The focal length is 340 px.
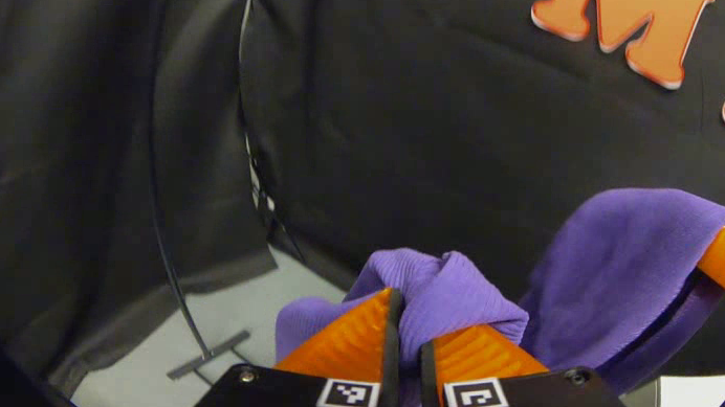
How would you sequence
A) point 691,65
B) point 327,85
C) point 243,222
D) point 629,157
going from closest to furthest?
point 691,65 < point 629,157 < point 327,85 < point 243,222

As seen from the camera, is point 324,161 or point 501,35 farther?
point 324,161

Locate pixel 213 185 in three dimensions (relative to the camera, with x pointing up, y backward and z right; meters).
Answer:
(0.038, -0.865, -0.414)

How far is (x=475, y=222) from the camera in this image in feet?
2.650

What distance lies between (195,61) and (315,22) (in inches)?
12.31

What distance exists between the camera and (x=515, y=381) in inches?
2.72

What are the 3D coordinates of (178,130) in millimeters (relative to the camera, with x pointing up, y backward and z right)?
(173, -709, -453)

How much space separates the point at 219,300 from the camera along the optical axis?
3.222 ft

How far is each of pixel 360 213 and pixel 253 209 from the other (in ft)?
1.085

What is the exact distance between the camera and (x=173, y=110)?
672 mm

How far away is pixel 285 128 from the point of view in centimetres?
88.6

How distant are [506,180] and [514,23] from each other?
39.4 centimetres

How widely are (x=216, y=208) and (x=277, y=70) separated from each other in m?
0.470

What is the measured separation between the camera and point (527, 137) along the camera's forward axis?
63.2 centimetres

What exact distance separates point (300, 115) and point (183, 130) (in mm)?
314

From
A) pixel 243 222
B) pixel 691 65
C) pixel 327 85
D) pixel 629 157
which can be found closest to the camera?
pixel 691 65

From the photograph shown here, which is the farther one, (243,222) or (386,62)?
(243,222)

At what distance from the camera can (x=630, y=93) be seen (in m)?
0.480

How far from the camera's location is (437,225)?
859 mm

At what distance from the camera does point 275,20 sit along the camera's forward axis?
26.88 inches

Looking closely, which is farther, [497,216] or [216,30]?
[497,216]

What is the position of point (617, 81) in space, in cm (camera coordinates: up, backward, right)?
(25.3, -47.6, 50.1)

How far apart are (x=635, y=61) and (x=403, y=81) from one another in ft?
1.653
